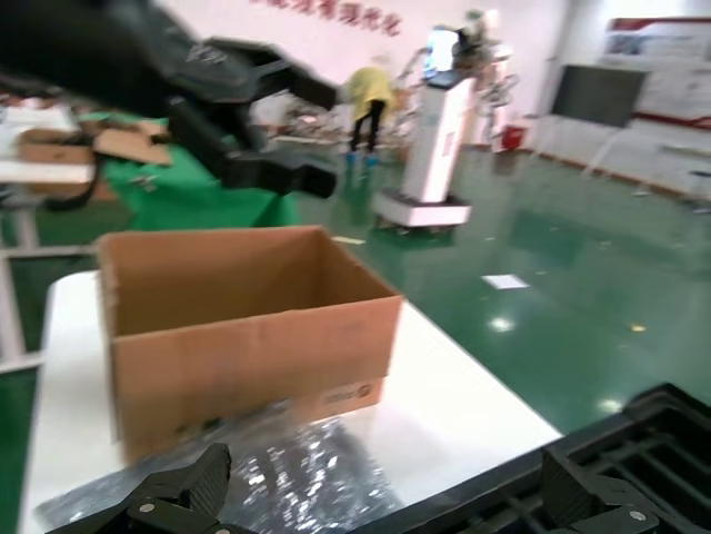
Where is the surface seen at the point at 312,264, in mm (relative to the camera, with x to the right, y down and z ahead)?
(-75, -10, 723)

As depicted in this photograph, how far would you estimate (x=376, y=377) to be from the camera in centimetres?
56.6

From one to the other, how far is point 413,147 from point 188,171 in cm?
212.9

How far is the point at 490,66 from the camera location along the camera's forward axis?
9.863ft

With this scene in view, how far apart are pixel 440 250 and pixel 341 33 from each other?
15.237 ft

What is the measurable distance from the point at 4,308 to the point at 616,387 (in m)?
2.46

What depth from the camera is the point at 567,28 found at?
7.76 m

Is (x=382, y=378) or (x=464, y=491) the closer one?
(x=464, y=491)

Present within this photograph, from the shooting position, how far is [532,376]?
1979mm

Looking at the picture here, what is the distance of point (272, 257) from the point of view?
68.2cm

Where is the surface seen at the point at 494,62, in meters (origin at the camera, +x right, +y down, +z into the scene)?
(0.946, -1.429, 2.984)

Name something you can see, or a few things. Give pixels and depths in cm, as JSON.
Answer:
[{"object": "packaging", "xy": [279, 467], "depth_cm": 45.6}, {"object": "box", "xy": [243, 324], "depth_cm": 42.7}]

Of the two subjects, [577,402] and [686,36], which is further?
[686,36]

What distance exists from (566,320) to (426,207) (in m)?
1.28

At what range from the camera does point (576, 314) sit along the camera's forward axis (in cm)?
265.6

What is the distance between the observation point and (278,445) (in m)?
0.49

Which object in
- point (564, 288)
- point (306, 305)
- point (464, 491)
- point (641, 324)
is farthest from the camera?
point (564, 288)

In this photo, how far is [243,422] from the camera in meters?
0.48
